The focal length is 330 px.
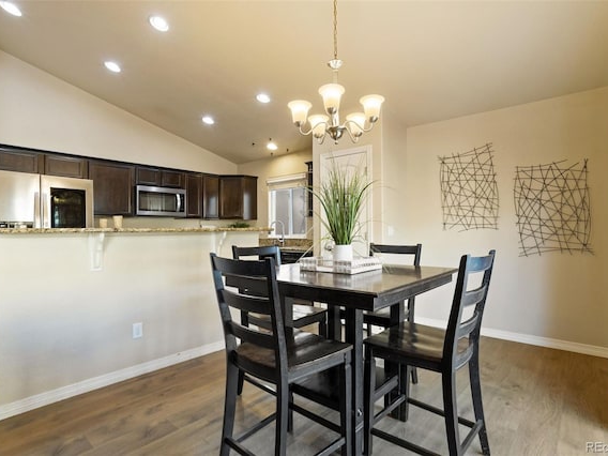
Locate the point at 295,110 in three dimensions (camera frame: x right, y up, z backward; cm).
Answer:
(-5, 79, -225)

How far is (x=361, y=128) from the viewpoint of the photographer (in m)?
2.33

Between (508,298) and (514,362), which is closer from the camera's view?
(514,362)

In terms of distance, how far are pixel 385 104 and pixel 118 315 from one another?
10.7 ft

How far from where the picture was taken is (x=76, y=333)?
2444 mm

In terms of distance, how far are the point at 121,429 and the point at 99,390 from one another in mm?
656

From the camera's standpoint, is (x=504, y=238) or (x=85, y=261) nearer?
(x=85, y=261)

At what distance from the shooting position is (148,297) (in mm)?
2813

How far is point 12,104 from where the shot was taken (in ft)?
13.6

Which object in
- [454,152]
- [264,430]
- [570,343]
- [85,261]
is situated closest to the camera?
[264,430]

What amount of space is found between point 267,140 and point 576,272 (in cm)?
422

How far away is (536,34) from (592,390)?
2657 millimetres

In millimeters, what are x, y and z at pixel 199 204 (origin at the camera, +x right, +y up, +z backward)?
(-1772, 393, -5722)

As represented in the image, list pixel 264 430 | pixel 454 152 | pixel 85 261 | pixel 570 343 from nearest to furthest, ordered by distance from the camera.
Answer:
pixel 264 430, pixel 85 261, pixel 570 343, pixel 454 152

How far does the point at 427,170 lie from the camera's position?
4.03m

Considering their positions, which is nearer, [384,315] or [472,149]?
[384,315]

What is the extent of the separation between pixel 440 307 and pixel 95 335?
11.5 ft

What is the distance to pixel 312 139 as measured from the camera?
494 centimetres

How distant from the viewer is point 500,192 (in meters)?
3.53

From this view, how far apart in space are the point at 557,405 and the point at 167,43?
4.38 meters

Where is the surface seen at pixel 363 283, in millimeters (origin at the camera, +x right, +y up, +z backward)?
(281, -259, -1557)

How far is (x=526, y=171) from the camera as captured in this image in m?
3.38

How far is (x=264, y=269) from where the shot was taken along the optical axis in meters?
1.29
